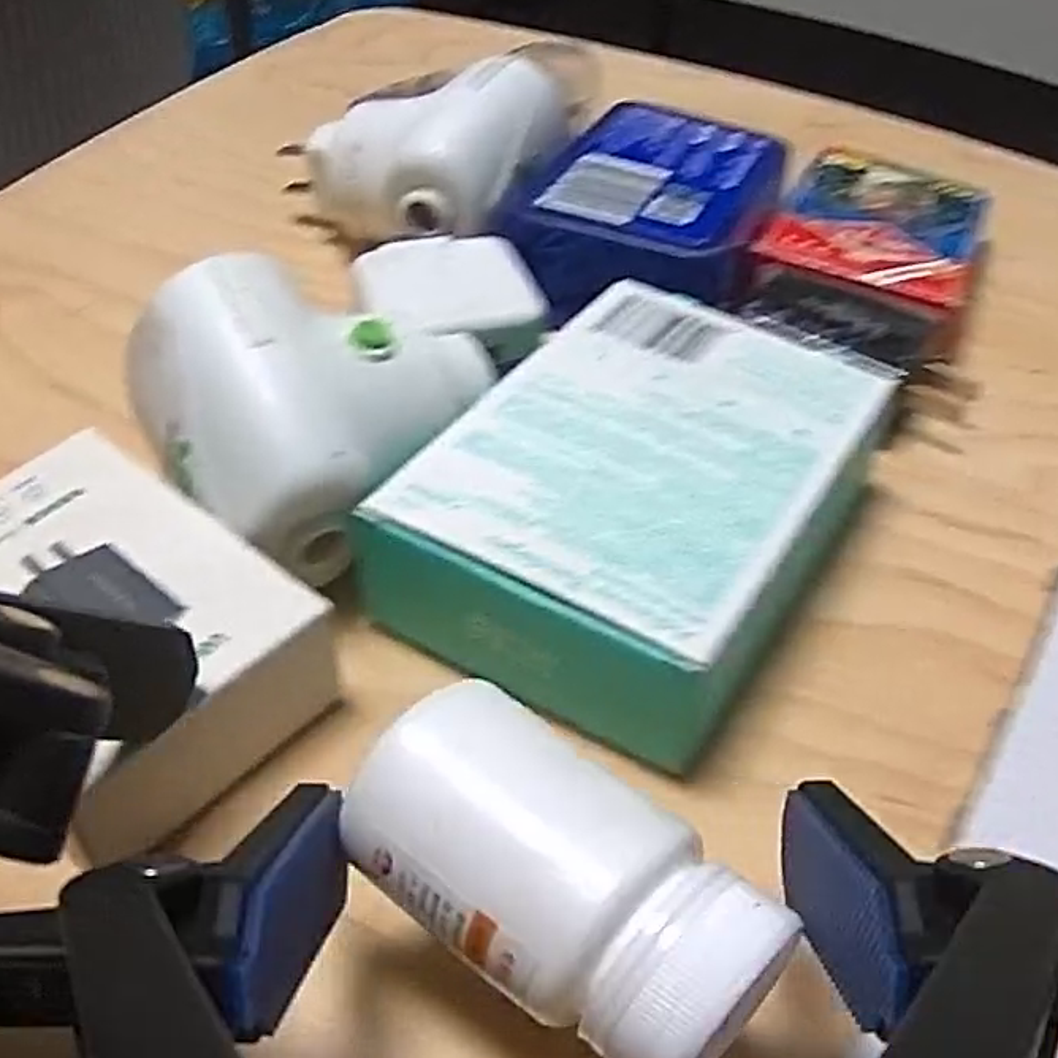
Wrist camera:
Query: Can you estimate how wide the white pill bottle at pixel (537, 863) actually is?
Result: Approx. 2.7 cm.
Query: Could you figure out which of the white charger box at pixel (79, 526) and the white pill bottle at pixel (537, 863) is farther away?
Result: The white charger box.
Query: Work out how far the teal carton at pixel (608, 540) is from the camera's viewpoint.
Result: Approx. 20.1 cm.
